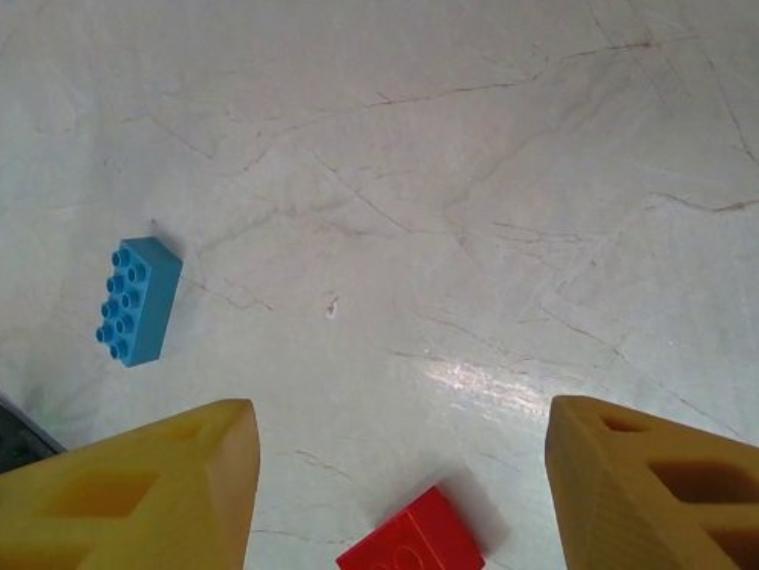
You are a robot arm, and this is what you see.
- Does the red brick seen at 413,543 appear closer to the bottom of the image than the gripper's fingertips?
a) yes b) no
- a
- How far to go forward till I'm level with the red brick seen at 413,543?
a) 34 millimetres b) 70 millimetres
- b
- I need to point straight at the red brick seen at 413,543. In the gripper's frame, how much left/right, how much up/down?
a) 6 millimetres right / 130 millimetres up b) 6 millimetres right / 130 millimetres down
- b
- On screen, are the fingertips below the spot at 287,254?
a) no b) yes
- b
